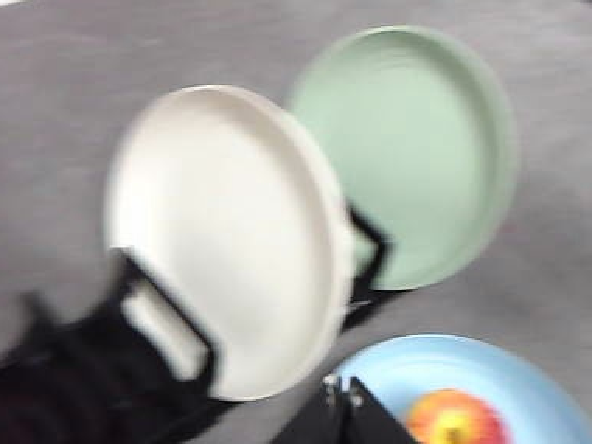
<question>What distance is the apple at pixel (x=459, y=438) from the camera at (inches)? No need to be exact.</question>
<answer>17 in</answer>
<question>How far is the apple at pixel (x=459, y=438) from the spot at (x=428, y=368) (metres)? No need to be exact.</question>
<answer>0.10 m</answer>
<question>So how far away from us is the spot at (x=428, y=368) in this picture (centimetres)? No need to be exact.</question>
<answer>52 cm</answer>
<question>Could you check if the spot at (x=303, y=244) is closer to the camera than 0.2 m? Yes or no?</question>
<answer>no</answer>
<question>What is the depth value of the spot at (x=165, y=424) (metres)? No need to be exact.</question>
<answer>0.46 m</answer>
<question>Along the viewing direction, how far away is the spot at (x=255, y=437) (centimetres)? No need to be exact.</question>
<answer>48 cm</answer>
